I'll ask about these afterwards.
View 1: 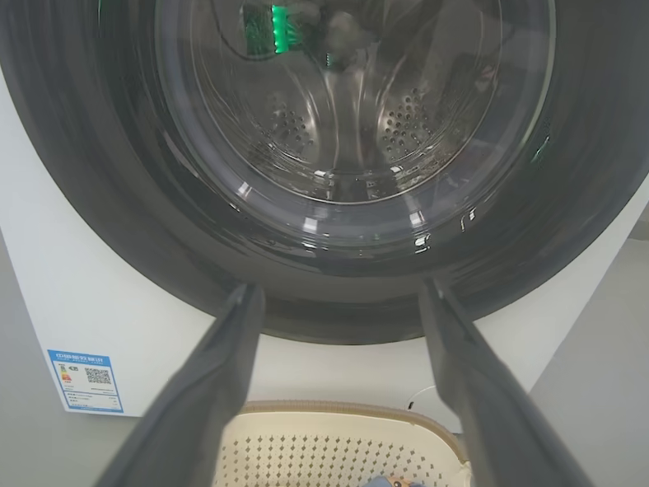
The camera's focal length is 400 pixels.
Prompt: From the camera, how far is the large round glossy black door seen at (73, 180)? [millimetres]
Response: About 314 millimeters

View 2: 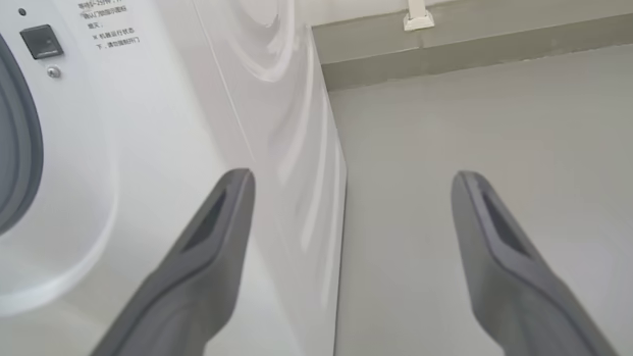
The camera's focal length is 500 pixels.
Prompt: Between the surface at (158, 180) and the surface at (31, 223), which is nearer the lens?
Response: The surface at (158, 180)

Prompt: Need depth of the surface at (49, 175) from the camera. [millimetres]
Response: About 410 millimeters

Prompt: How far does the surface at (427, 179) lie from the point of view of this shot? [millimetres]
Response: About 856 millimeters

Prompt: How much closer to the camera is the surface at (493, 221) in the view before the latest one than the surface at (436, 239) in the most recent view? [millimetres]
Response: 390 millimeters

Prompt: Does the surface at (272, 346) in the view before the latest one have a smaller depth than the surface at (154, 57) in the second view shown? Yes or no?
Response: No

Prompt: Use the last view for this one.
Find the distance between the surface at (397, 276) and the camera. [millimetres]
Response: About 703 millimeters

